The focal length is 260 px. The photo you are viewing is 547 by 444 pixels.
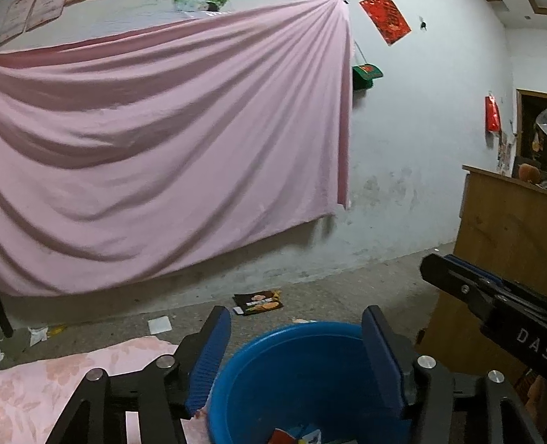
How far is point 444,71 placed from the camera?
133.4cm

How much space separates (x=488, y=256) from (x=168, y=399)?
72.9 cm

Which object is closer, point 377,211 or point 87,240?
point 87,240

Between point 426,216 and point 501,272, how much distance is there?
1282 millimetres

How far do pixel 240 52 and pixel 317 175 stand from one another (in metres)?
0.62

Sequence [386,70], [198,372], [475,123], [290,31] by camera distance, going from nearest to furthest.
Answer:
[198,372] < [290,31] < [386,70] < [475,123]

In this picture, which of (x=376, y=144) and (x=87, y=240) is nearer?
(x=87, y=240)

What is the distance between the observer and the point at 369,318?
0.307ft

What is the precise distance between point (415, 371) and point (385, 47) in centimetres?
159.2

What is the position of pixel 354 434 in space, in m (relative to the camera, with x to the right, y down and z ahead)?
(0.143, 0.389, 0.336)

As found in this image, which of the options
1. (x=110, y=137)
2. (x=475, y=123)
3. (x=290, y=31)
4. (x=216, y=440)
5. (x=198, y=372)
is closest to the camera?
(x=198, y=372)

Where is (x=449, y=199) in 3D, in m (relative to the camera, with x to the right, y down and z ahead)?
(1.374, -0.207, 1.684)

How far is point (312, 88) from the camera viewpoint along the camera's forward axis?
0.97 meters

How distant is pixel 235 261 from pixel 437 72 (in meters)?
1.81

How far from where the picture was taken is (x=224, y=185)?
939mm

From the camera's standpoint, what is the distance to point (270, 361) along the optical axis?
32.2 cm

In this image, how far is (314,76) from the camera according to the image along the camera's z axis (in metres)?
0.96

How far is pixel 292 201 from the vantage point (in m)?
1.07

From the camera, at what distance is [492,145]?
1.87m

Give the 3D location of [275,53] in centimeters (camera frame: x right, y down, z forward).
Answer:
(-0.7, -69.2, 89.5)

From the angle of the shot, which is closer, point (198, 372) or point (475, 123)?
point (198, 372)

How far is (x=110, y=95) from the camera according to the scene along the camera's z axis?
69.8 centimetres

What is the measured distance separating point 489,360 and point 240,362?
0.68m
